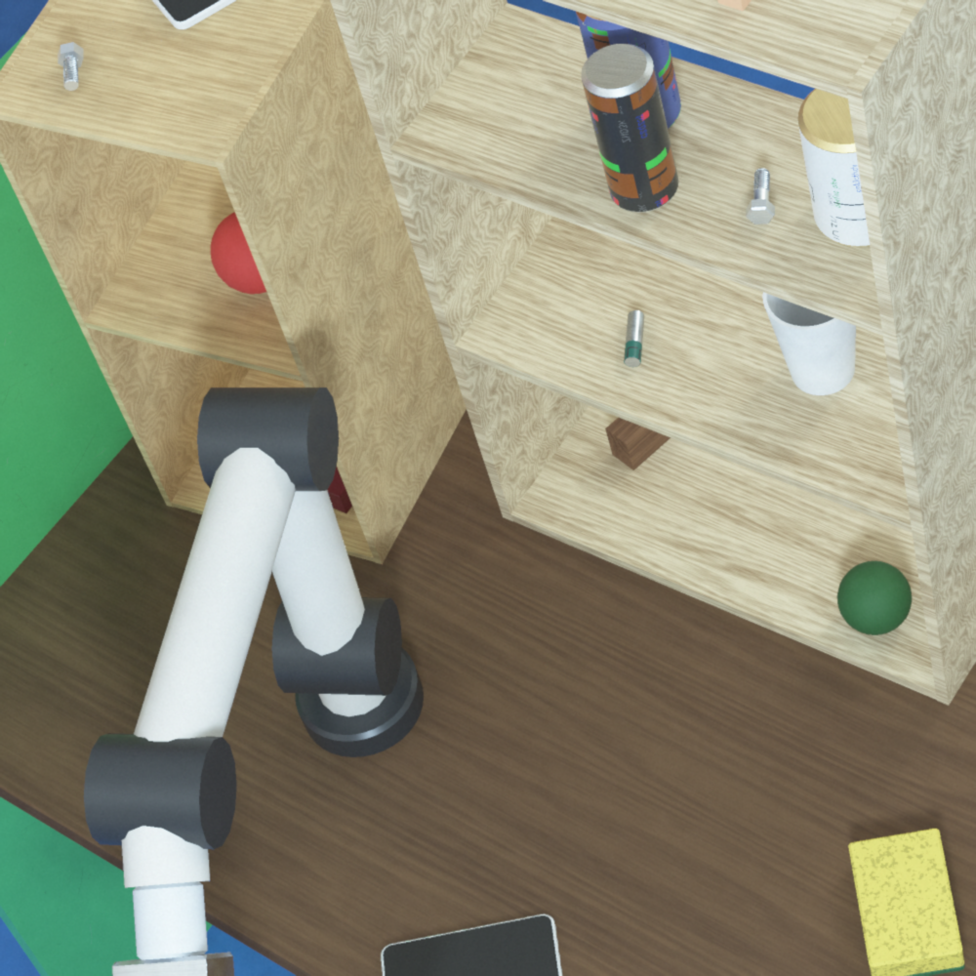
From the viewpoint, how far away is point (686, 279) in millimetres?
2528

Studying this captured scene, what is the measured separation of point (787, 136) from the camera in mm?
2266

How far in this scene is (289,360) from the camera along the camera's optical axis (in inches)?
99.90

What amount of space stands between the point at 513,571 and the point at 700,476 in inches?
7.48

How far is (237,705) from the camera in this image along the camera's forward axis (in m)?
2.68

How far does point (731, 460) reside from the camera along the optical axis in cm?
241.8

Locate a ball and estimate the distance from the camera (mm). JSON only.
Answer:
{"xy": [874, 597], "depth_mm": 2529}

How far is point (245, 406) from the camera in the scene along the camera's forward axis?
235.9 centimetres

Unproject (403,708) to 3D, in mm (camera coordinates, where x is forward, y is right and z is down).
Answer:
(2602, -74, 192)

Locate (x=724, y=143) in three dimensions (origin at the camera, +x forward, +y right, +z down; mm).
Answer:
(2274, 180, -262)

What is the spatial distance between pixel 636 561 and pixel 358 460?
26.5 centimetres

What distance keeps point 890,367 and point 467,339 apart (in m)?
0.48

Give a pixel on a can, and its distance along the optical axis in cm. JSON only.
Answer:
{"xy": [630, 127], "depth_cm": 217.0}

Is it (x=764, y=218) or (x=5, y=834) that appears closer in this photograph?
(x=764, y=218)

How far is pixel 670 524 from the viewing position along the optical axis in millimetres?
2689

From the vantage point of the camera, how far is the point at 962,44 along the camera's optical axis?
6.736ft

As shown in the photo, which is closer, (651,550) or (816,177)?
(816,177)

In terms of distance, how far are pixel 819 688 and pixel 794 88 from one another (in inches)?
61.40

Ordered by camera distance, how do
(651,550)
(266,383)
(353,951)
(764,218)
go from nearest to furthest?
(764,218) < (353,951) < (651,550) < (266,383)
